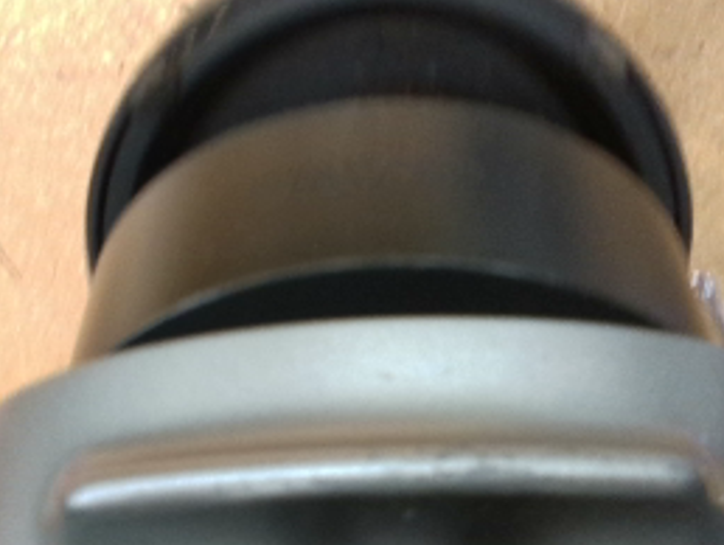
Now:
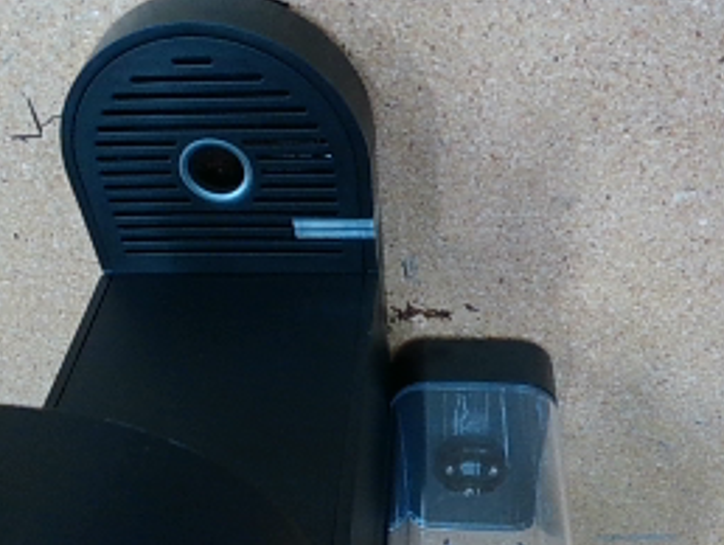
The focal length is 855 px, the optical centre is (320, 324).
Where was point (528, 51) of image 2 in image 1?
out of view
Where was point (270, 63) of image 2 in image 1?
out of view
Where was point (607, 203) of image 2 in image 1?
[699, 58]
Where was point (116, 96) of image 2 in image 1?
out of view
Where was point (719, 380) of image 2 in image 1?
out of view
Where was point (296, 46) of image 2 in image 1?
out of view
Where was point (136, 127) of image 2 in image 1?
out of view
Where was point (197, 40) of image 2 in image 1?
out of view
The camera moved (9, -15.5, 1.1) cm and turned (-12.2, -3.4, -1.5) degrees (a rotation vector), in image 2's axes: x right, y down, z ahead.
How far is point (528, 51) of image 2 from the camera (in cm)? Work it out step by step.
Same point in image 1: out of view, so can't triangulate
Depth by eye ≈ 31.2 cm
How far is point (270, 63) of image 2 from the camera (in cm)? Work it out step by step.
Same point in image 1: out of view, so can't triangulate
Depth by eye ≈ 29.4 cm
